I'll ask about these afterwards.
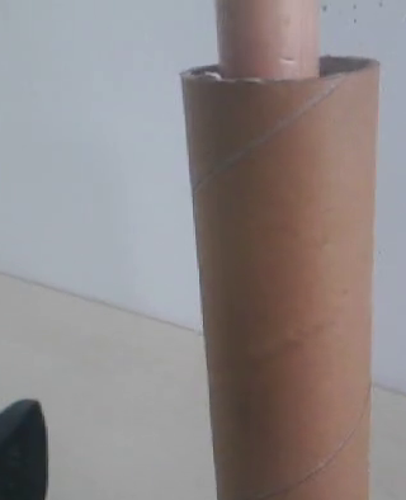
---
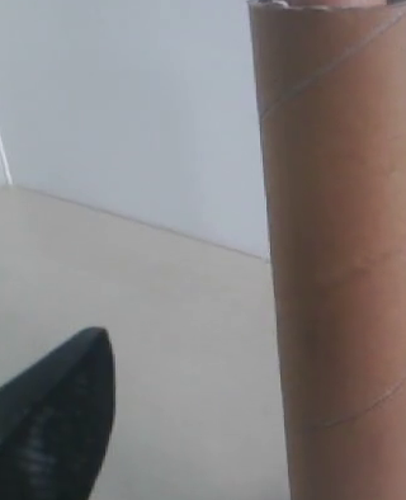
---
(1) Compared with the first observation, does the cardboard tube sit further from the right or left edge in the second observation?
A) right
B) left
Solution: B
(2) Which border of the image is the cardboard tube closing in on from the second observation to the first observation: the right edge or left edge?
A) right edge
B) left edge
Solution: B
